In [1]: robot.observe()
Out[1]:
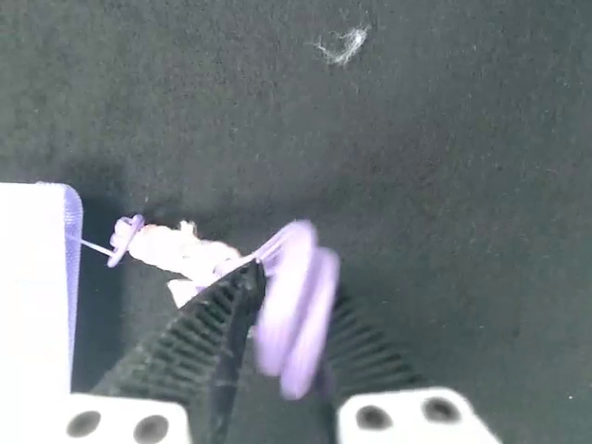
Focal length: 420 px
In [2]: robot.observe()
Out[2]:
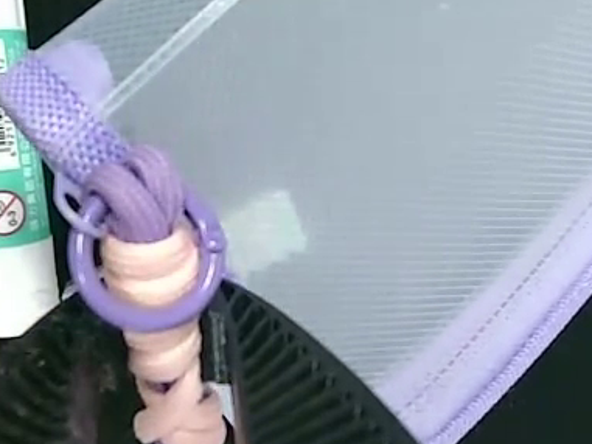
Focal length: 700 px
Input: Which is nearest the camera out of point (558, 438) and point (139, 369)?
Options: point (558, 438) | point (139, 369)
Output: point (139, 369)
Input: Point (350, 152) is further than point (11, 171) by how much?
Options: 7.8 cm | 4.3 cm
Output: 4.3 cm
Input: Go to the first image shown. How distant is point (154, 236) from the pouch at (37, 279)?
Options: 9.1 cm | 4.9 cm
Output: 4.9 cm
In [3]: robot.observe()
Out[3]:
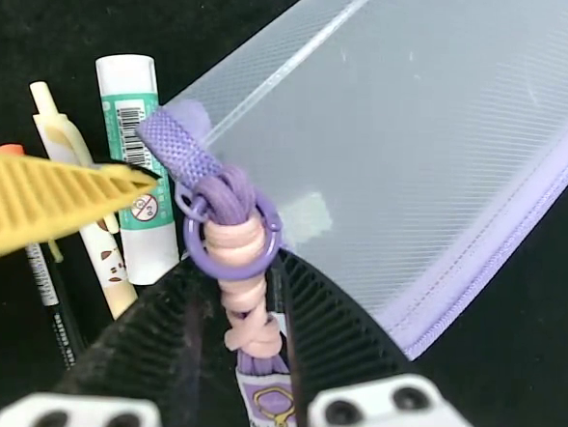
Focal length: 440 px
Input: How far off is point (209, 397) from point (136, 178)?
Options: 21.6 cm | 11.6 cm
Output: 11.6 cm
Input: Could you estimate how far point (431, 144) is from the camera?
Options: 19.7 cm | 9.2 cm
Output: 19.7 cm
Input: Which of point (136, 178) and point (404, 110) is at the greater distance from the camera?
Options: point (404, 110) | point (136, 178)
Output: point (404, 110)
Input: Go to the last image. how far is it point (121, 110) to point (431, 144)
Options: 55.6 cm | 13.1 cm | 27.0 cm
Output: 13.1 cm
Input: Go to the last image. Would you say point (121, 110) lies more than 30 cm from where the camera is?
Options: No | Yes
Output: No
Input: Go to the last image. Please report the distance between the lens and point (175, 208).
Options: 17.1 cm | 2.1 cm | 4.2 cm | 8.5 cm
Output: 17.1 cm
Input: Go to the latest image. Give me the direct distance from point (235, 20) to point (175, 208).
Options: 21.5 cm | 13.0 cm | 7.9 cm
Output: 7.9 cm
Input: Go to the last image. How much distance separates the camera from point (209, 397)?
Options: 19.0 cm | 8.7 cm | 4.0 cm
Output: 19.0 cm
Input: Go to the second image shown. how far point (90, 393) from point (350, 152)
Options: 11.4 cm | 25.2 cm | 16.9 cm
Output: 11.4 cm
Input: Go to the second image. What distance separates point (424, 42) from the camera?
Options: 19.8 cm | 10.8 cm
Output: 19.8 cm
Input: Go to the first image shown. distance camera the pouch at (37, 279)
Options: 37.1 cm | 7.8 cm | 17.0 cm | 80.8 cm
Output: 17.0 cm
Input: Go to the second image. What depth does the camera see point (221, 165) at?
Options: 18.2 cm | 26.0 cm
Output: 18.2 cm
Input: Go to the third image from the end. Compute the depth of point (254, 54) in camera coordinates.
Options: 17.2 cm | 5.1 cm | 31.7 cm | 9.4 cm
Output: 17.2 cm
